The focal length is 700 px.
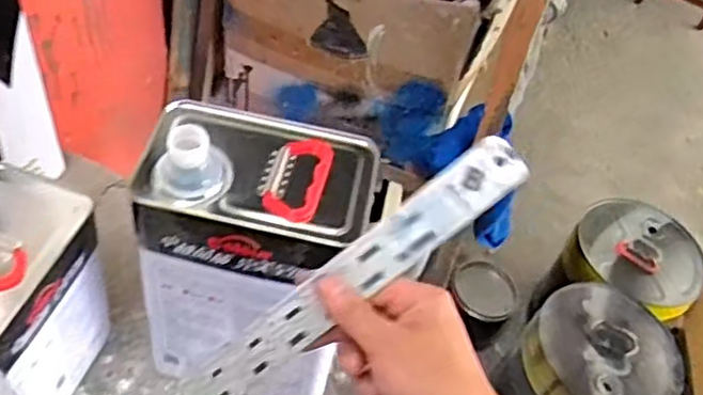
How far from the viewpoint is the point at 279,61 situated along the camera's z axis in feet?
3.18

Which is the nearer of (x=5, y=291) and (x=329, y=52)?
(x=5, y=291)

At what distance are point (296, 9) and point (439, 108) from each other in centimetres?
23.5

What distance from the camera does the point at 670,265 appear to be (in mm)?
1466

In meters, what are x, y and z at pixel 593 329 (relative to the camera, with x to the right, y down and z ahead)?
(0.446, 0.241, 1.347)

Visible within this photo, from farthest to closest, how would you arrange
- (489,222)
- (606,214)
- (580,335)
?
(606,214) → (580,335) → (489,222)

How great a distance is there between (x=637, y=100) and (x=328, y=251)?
6.923 ft

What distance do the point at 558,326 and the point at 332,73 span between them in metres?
0.65

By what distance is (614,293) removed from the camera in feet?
4.53

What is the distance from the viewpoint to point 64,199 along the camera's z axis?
1.779ft

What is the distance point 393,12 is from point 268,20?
0.18 metres

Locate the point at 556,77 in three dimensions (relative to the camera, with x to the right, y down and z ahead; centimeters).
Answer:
(65.7, -39.0, 226.5)

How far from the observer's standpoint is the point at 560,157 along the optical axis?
2161 millimetres

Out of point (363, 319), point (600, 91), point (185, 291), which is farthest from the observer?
point (600, 91)

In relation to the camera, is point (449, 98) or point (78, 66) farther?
point (449, 98)

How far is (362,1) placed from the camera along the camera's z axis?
0.85 meters

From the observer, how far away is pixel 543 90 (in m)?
2.20

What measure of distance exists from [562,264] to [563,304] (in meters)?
0.19

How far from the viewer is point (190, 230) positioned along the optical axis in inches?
19.23

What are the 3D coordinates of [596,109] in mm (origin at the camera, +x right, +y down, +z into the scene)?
(765, -279, 2216)

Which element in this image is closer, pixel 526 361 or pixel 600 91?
pixel 526 361

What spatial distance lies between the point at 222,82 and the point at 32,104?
40.4 centimetres

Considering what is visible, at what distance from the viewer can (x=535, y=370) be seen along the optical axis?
1.31m
